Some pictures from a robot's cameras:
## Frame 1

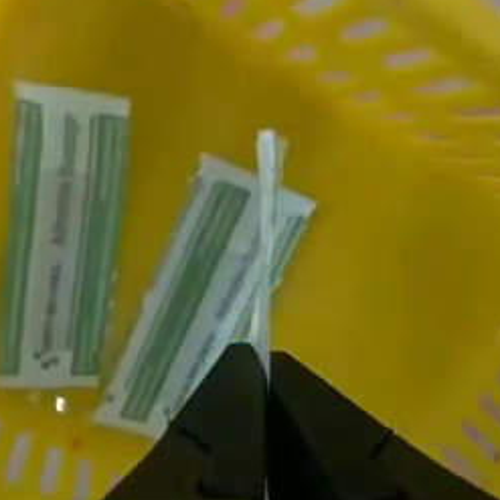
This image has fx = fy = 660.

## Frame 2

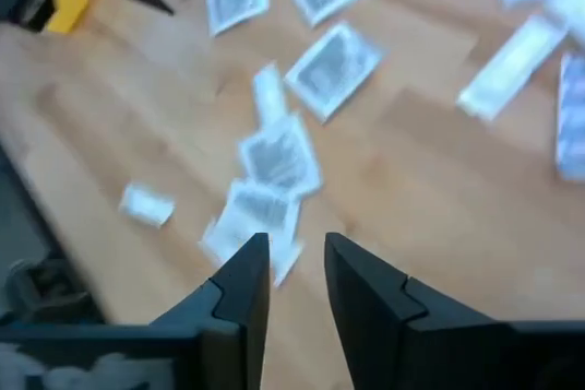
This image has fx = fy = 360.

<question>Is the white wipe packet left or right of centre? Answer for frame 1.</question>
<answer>Left</answer>
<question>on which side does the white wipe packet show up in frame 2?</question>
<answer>Right</answer>
